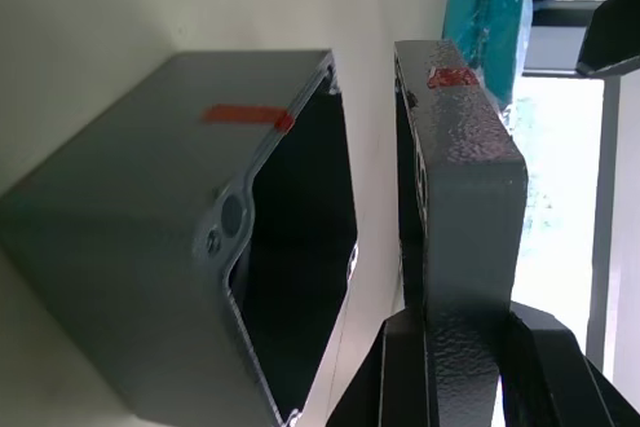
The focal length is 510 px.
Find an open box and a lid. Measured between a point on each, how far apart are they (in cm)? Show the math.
Open box: at (158, 264), depth ≈ 8.3 cm
Lid: at (462, 174), depth ≈ 7.6 cm
Gap in the image plane ≈ 5.0 cm
Depth gap = 8.3 - 7.6 = 0.7 cm
Total distance = sqrt(gap in the image plane^2 + depth gap^2) = sqrt(5.0^2 + 0.7^2) = 5.0 cm
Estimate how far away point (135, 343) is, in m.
0.103
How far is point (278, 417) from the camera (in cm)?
11.9
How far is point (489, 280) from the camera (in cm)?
8.5
